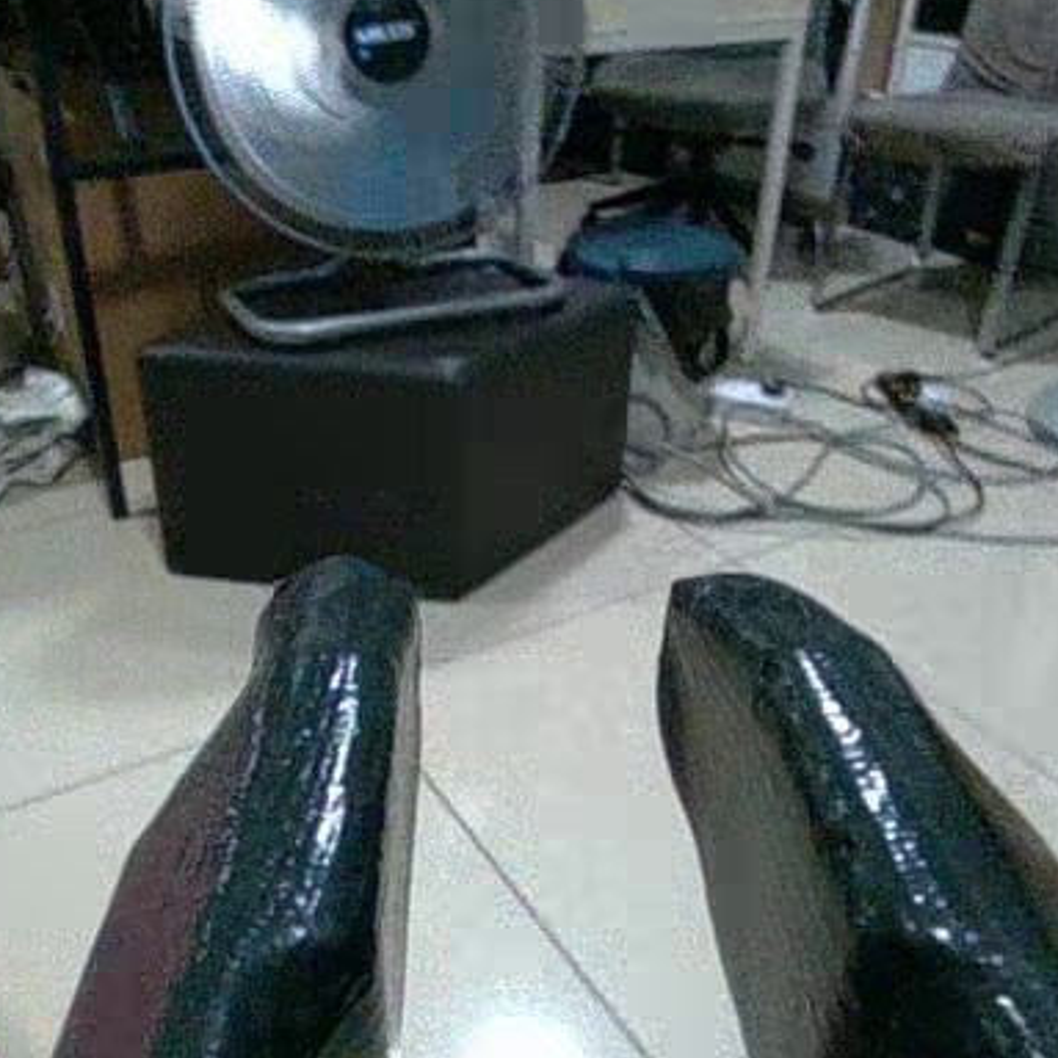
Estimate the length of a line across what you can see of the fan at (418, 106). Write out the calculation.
Physical size ≈ 41.8 cm
Edge pixels: (180, 106), (573, 106)
Size in the image = 573 − 180 = 393 px
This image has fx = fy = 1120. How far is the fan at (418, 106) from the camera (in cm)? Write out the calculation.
Distance = focal length × physical size ÷ size in the image = 1120 × 41.8 ÷ 393 = 119.1 cm
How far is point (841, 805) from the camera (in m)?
0.065
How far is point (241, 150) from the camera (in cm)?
116.4
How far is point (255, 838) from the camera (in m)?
0.062
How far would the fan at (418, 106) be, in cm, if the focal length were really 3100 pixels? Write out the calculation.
Distance = focal length × physical size ÷ size in the image = 3100 × 41.8 ÷ 393 = 329.7 cm
